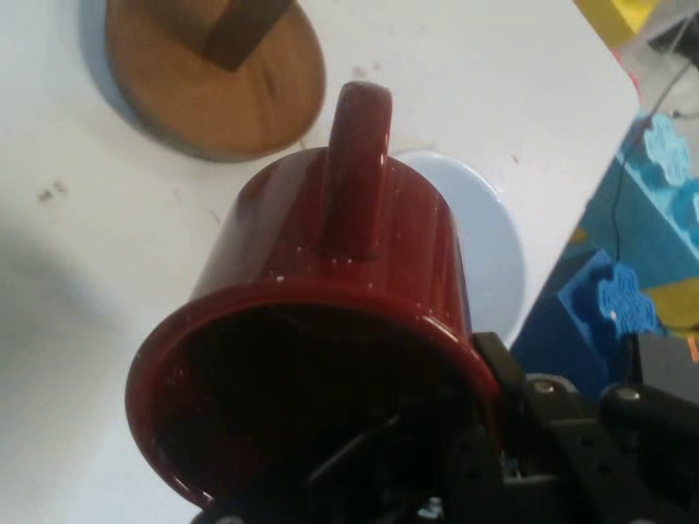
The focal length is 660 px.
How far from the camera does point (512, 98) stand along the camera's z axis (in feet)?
1.981

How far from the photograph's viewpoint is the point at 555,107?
0.638m

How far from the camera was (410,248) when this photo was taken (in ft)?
0.510

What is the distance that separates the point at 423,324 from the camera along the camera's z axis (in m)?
0.136

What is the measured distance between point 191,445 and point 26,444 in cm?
18.7

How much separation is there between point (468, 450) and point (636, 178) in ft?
3.963

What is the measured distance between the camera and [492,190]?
45.7 cm

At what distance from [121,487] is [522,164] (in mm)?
418

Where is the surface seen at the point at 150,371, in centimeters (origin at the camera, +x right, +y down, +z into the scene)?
(-4.5, 2.5, 14.9)

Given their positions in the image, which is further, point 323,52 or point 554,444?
point 323,52

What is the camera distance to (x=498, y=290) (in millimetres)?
450

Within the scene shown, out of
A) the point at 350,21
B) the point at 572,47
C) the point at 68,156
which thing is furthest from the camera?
the point at 572,47

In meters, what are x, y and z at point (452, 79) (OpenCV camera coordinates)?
(0.087, -0.155, 0.564)

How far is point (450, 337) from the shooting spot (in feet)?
0.453

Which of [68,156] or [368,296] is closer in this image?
[368,296]

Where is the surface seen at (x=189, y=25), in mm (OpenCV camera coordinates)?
(-101, -148, 417)

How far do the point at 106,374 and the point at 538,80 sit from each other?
47.9 centimetres

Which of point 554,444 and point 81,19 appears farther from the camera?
point 81,19

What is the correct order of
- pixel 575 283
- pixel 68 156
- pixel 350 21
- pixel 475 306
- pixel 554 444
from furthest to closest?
pixel 575 283 > pixel 350 21 > pixel 475 306 > pixel 68 156 > pixel 554 444

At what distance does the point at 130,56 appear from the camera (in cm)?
39.0

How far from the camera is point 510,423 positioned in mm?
144

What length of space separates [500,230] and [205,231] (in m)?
0.202

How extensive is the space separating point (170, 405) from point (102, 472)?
194 millimetres
